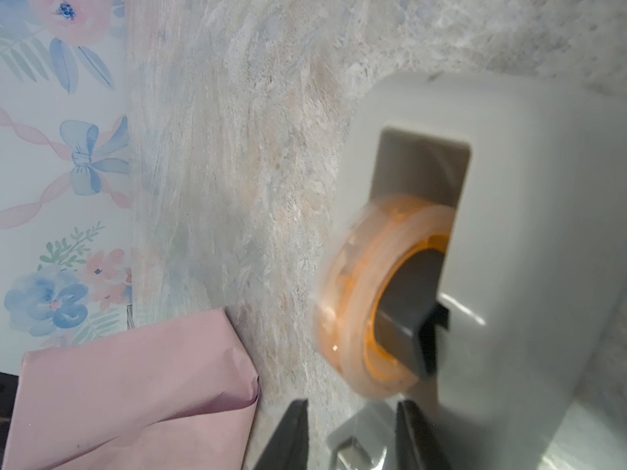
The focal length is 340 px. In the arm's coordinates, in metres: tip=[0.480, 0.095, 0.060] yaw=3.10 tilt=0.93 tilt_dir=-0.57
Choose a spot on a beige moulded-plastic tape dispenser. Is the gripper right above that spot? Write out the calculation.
Beige moulded-plastic tape dispenser: pixel (498, 196)
Spot straight below the gripper: (383, 401)
Error right in the image ≈ 0.043 m
Error up in the image ≈ 0.057 m
Image right, in the arm's axes = (cos(yaw), sin(yaw)) = (cos(3.10), sin(3.10)) = (-0.999, 0.042)
Image up, in the arm's axes = (-sin(yaw), cos(yaw)) = (-0.042, -0.999)
Move = error right × image right + error up × image up = 0.043 × (-0.999, 0.042) + 0.057 × (-0.042, -0.999) = (-0.045, -0.055) m
Target = tip + move = (0.480, 0.095) + (-0.045, -0.055) = (0.435, 0.040) m
Distance to move = √((-0.045)² + (-0.055)²) = 0.071 m
Lined up (within 0.02 m)? 0.071 ≥ 0.02, so no
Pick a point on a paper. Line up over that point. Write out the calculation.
Paper: pixel (132, 412)
Spot straight below the gripper: (383, 401)
Error right in the image ≈ -0.174 m
Error up in the image ≈ -0.063 m
Image right, in the arm's axes = (cos(yaw), sin(yaw)) = (cos(3.10), sin(3.10)) = (-0.999, 0.042)
Image up, in the arm's axes = (-sin(yaw), cos(yaw)) = (-0.042, -0.999)
Move = error right × image right + error up × image up = -0.174 × (-0.999, 0.042) + (-0.063) × (-0.042, -0.999) = (0.176, 0.056) m
Target = tip + move = (0.480, 0.095) + (0.176, 0.056) = (0.656, 0.151) m
Distance to move = √(0.176² + 0.056²) = 0.185 m
Already lined up (within 0.02 m)? 0.185 ≥ 0.02, so no
